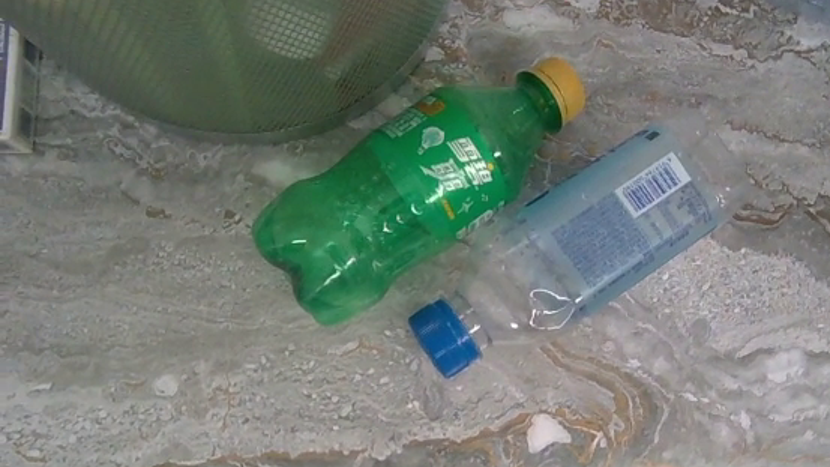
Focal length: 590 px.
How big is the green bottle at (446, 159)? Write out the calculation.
Physical size ≈ 15.5 cm
Endpoints: (290, 276), (570, 67)
Size in pixels = sqrt((570 - 290)^2 + (276 - 67)^2) = 349 px
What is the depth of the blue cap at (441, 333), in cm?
25.2
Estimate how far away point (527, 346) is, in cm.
29.4
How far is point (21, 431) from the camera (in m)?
0.259
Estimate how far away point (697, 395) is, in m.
0.300
